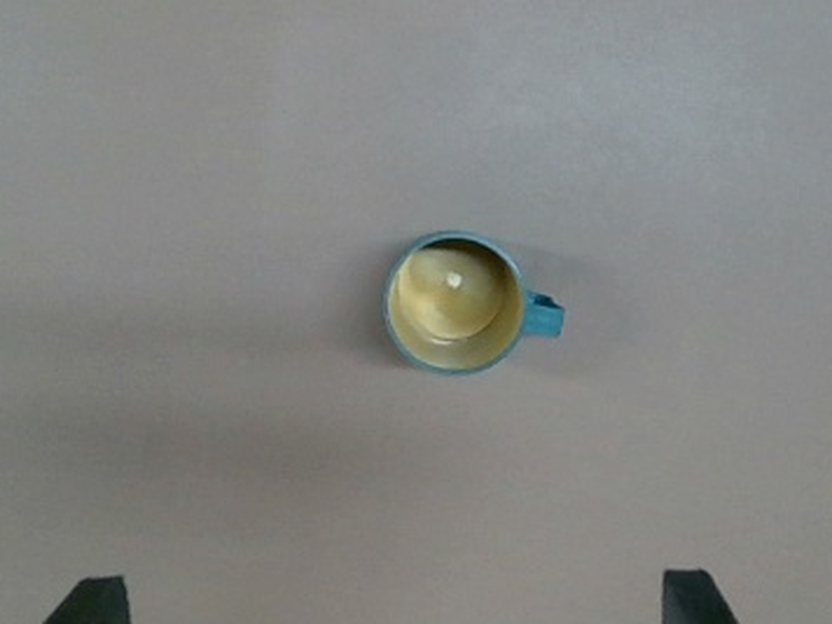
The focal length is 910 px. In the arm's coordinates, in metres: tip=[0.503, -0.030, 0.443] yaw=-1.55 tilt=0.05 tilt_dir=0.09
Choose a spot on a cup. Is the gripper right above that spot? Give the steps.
Cup: pixel (459, 302)
Going straight down, the gripper lands at: (437, 306)
Offset right in the image ≈ 0.015 m
Offset up in the image ≈ 0.003 m
Image right, in the arm's axes = (cos(yaw), sin(yaw)) = (cos(-1.55), sin(-1.55)) = (0.021, -1.000)
Image up, in the arm's axes = (-sin(yaw), cos(yaw)) = (1.000, 0.021)
Move = offset right × image right + offset up × image up = 0.015 × (0.021, -1.000) + 0.003 × (1.000, 0.021) = (0.003, -0.015) m
Target = tip + move = (0.503, -0.030) + (0.003, -0.015) = (0.506, -0.045) m
Distance to move = √(0.003² + (-0.015)²) = 0.015 m
Lined up (within 0.02 m)? 0.015 < 0.02, so yes
